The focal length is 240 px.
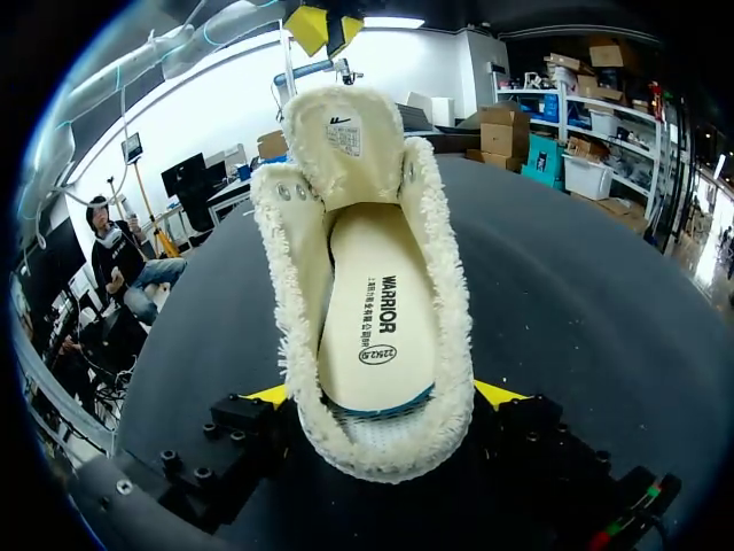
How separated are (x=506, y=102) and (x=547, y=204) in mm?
1850

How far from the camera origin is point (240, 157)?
230.5cm

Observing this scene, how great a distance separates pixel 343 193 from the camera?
143 mm

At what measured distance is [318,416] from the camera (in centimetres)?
6.5

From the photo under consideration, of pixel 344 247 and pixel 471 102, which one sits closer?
pixel 344 247

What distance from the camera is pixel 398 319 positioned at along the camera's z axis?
0.379 feet

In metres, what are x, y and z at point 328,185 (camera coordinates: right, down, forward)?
(-0.033, -0.065, 0.134)

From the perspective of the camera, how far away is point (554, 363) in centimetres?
11.0

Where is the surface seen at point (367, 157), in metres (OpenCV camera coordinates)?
(-0.009, -0.077, 0.124)

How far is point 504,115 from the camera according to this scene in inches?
50.02

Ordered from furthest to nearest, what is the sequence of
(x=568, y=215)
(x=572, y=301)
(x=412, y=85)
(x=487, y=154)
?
(x=412, y=85), (x=487, y=154), (x=568, y=215), (x=572, y=301)

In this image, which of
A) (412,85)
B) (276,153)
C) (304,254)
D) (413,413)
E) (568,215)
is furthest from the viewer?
(412,85)

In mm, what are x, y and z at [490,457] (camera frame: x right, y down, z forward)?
(37, 57, 62)

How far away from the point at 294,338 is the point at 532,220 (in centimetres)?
30.3

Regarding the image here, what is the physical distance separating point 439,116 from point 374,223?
2.993 meters

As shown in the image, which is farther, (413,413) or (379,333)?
(379,333)

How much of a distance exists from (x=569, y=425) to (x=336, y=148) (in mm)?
195

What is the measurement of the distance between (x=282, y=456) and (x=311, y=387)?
0.035 meters

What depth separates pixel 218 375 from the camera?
12.8 centimetres

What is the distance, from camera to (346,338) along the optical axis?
113 mm

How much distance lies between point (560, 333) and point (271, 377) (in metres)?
0.185

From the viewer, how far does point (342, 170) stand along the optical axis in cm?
13.0

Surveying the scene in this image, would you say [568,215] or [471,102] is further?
[471,102]
